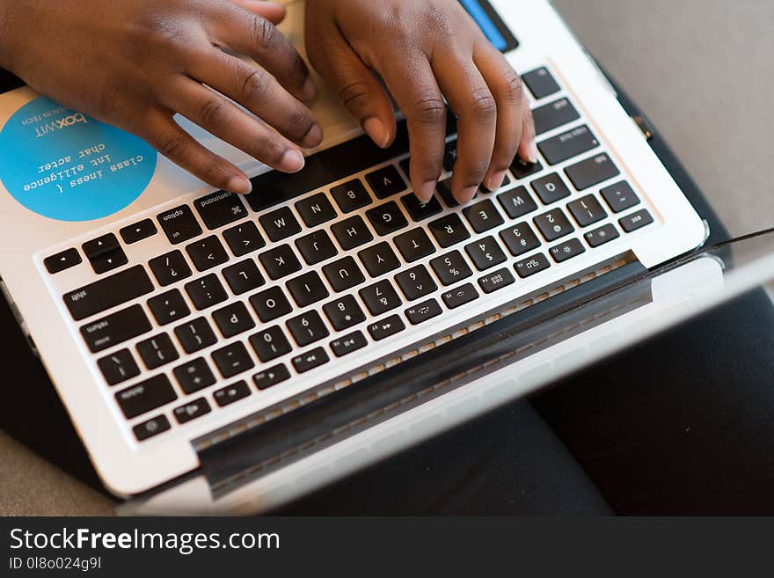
Please give distance of the laptop keyboard at <329, 266> from the black key at <108, 292>. Give it in inches. Answer: 4.3 inches
Say the depth of the laptop keyboard at <329, 266>. Give it in inches. Answer: 24.9 inches
Depth estimate for the black key at <108, 292>, please. Give it in inches. Answer: 24.2 inches
Depth estimate for the spot at <478, 219>, please. Give it in inches. Answer: 25.6 inches
